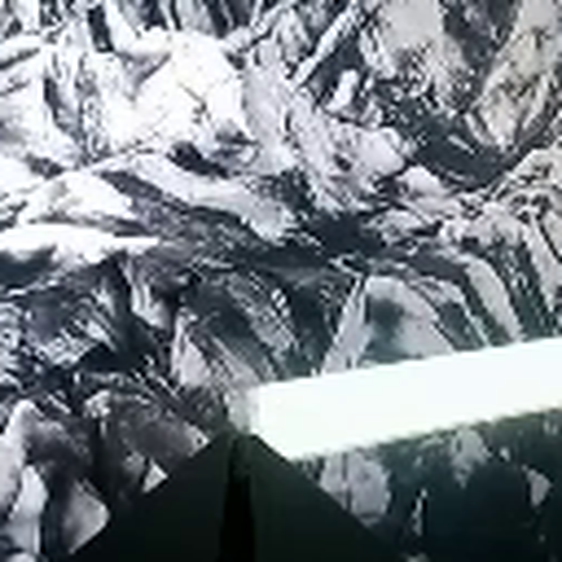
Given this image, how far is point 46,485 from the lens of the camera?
1.408ft

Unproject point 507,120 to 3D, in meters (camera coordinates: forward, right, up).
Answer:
(0.591, 0.124, 0.089)

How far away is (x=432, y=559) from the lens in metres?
0.539

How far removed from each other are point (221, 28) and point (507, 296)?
0.703 feet

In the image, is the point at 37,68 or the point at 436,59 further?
the point at 436,59

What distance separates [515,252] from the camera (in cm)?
58.5

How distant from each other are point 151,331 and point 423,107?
20.0 centimetres

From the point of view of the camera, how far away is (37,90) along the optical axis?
0.439 m

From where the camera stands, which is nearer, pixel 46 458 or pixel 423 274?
pixel 46 458

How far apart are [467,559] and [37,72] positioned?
12.83 inches

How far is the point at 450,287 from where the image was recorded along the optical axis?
55.7 cm

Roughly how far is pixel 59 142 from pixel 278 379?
149 mm

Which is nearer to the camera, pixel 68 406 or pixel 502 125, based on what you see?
pixel 68 406

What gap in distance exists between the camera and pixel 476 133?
577 mm

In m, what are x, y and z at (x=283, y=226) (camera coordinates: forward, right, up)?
(0.502, 0.001, 0.026)

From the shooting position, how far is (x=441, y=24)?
1.874 ft

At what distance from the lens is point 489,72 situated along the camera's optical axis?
58.7cm

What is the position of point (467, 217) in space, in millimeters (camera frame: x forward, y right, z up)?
(568, 99, 34)

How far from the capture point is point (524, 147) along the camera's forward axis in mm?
596

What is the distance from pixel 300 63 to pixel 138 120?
0.096 metres

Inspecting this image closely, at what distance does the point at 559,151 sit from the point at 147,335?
0.283 metres
